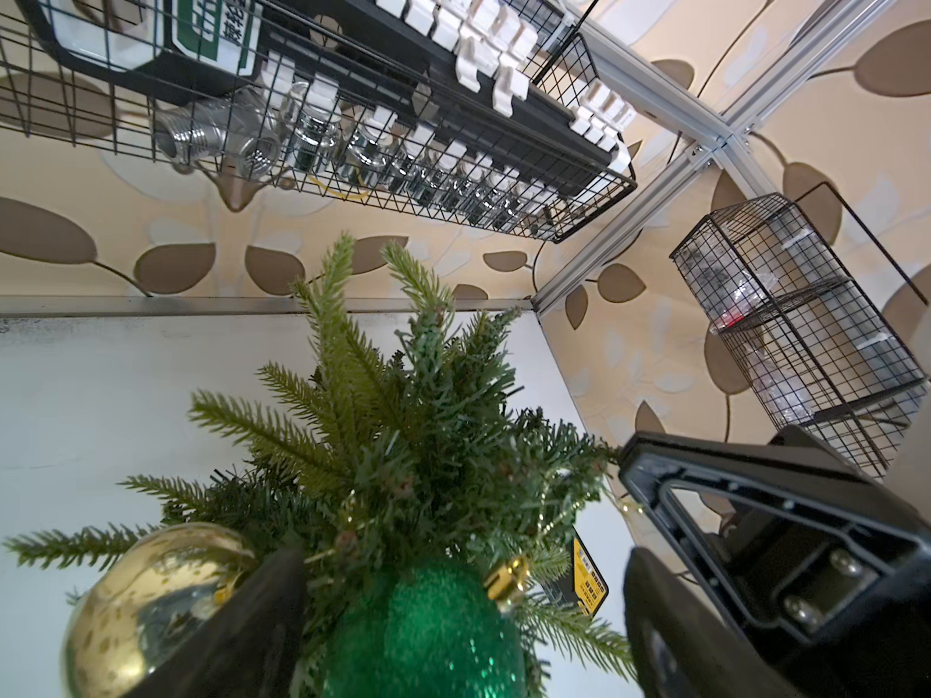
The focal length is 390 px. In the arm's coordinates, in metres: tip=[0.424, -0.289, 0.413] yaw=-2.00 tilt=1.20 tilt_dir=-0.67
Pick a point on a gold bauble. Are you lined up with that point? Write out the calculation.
Gold bauble: pixel (174, 577)
Spot straight below the gripper: (239, 643)
Gap right in the image ≈ -0.060 m
Gap up in the image ≈ 0.001 m
Image right, in the arm's axes = (cos(yaw), sin(yaw)) = (cos(-2.00), sin(-2.00)) = (-0.416, -0.909)
Image up, in the arm's axes = (-sin(yaw), cos(yaw)) = (0.909, -0.416)
Move = gap right × image right + gap up × image up = -0.060 × (-0.416, -0.909) + 0.001 × (0.909, -0.416) = (0.026, 0.054) m
New position = tip + move = (0.424, -0.289) + (0.026, 0.054) = (0.450, -0.235) m
Length of the move = √(0.026² + 0.054²) = 0.060 m
Lined up (within 0.02 m)? 0.060 ≥ 0.02, so no
